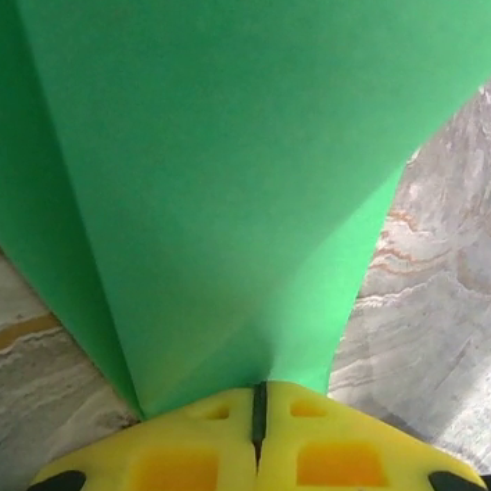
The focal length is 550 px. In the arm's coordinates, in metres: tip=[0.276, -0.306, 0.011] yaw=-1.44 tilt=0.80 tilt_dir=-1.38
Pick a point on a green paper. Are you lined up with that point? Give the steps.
Green paper: pixel (247, 46)
Spot straight below the gripper: (244, 408)
Offset right in the picture ≈ -0.002 m
Offset up in the picture ≈ 0.061 m
Picture right, in the arm's axes = (cos(yaw), sin(yaw)) = (cos(-1.44), sin(-1.44)) = (0.130, -0.991)
Picture up, in the arm's axes = (-sin(yaw), cos(yaw)) = (0.991, 0.130)
Move = offset right * picture right + offset up * picture up = -0.002 * (0.130, -0.991) + 0.061 * (0.991, 0.130) = (0.060, 0.010) m
Goal = tip + move = (0.276, -0.306) + (0.060, 0.010) = (0.336, -0.296) m
Length of the move = sqrt(0.060^2 + 0.010^2) = 0.061 m
Lined up (within 0.02 m)? 0.061 >= 0.02, so no
